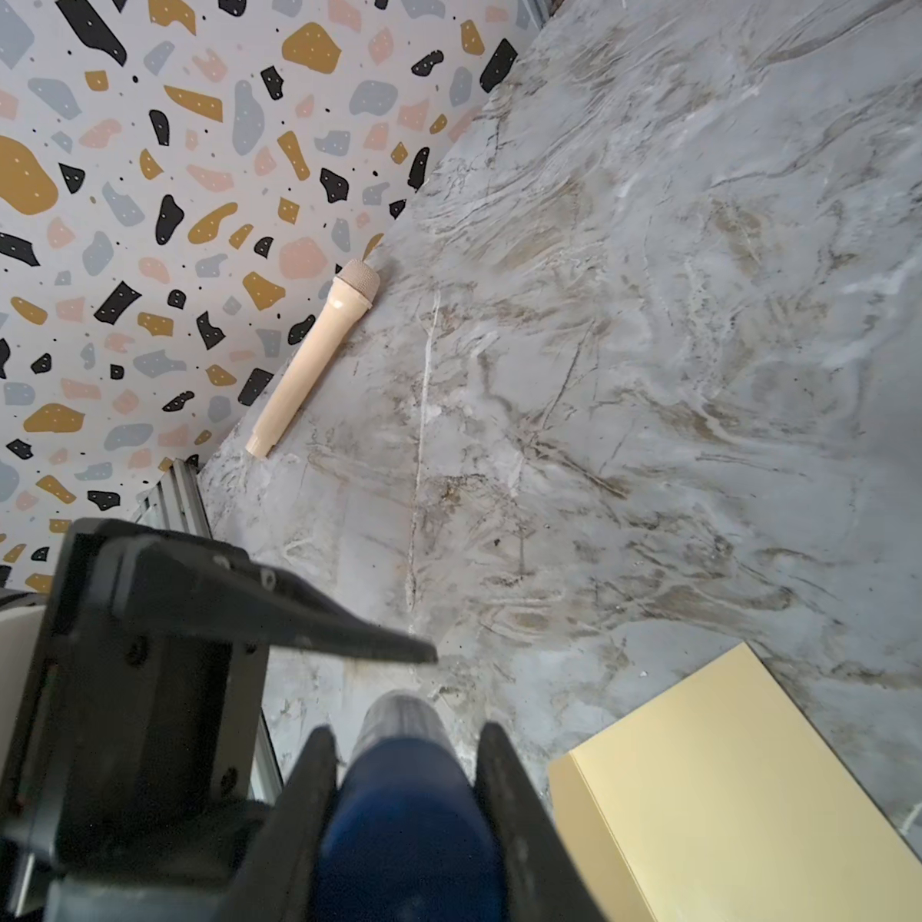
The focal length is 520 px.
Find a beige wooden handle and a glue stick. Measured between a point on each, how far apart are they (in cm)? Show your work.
Beige wooden handle: at (311, 359), depth: about 57.5 cm
Glue stick: at (407, 797), depth: about 6.5 cm
Offset in the image plane: about 17.5 cm
Depth offset = 57.5 - 6.5 = 51.0 cm
Distance = sqrt(offset in the image plane^2 + depth offset^2) = sqrt(17.5^2 + 51.0^2) = 53.9 cm
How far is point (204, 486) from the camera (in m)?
0.66
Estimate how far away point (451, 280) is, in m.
0.52
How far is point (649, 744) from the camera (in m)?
0.28
